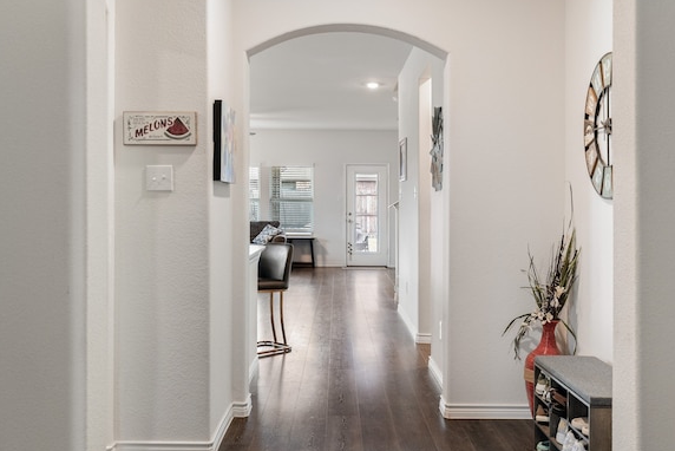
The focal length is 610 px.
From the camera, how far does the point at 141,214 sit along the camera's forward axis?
267cm

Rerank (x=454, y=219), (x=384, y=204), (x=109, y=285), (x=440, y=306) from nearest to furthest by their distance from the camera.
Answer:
(x=109, y=285), (x=454, y=219), (x=440, y=306), (x=384, y=204)

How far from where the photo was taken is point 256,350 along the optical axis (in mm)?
4413

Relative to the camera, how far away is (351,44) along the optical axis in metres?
5.31

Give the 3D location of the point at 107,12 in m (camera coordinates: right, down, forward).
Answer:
(-0.96, -0.89, 2.57)

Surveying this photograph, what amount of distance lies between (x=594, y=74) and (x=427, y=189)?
239 cm

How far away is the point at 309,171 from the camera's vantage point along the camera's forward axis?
11254 millimetres

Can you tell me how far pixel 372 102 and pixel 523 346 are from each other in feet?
18.2

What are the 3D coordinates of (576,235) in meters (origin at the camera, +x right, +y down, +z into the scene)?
(1.19, 0.05, 3.01)

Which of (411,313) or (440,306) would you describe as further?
(411,313)

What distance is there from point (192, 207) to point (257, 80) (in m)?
4.53

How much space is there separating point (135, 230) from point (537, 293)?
6.55 feet

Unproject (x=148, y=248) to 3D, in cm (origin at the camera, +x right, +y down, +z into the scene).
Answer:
(-83, 10, 267)

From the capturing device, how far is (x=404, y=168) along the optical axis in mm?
6048

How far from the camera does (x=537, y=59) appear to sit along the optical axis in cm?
318

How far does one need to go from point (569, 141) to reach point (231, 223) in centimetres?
181

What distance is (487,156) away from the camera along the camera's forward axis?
318cm

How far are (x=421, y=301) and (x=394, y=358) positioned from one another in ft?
2.35

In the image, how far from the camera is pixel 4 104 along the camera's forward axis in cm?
141

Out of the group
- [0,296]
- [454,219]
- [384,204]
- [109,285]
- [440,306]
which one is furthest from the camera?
[384,204]

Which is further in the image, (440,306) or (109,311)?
(440,306)

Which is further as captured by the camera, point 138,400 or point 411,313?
point 411,313

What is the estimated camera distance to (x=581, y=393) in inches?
84.7
